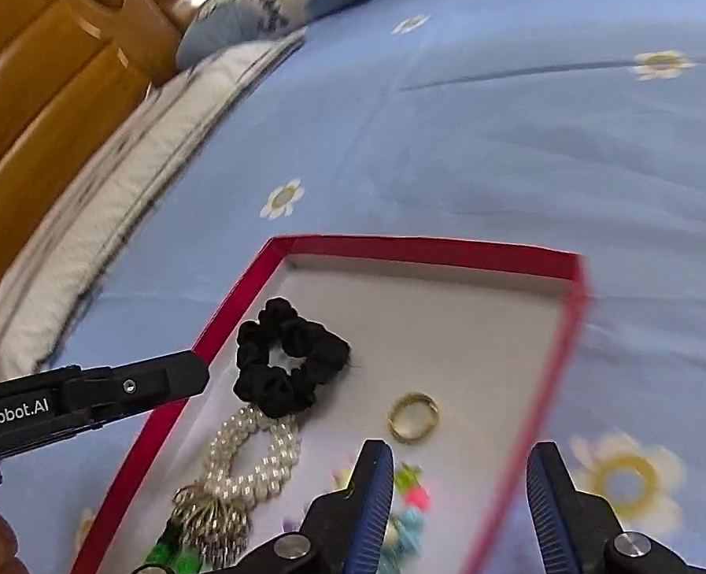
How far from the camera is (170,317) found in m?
0.387

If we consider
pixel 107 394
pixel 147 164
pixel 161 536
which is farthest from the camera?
pixel 147 164

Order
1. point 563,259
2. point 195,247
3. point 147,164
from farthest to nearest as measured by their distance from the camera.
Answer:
point 147,164
point 195,247
point 563,259

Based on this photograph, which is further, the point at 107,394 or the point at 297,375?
the point at 297,375

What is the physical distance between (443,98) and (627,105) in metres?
0.157

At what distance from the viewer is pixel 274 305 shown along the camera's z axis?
272 millimetres

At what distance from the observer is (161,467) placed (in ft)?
0.887

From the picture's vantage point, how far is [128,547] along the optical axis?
0.808ft

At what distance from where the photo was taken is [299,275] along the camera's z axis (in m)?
0.324

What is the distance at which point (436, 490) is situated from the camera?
18.0 cm

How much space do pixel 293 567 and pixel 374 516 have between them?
0.097ft

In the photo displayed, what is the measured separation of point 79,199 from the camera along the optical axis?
0.661m

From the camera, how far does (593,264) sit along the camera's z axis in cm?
21.0

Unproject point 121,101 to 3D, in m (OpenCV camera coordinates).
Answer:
(-0.514, -0.400, 0.912)

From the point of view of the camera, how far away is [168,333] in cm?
37.3

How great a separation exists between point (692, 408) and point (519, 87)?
0.907 feet

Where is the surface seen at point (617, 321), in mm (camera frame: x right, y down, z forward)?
(113, 14, 186)

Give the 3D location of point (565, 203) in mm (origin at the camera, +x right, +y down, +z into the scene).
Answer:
(113, -47, 243)

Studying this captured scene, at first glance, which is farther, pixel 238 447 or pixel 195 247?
pixel 195 247

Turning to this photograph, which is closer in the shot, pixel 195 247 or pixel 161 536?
pixel 161 536

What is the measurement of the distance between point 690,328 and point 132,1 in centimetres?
120.2

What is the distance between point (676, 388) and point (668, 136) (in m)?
0.163

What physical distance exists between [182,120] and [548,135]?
21.20 inches
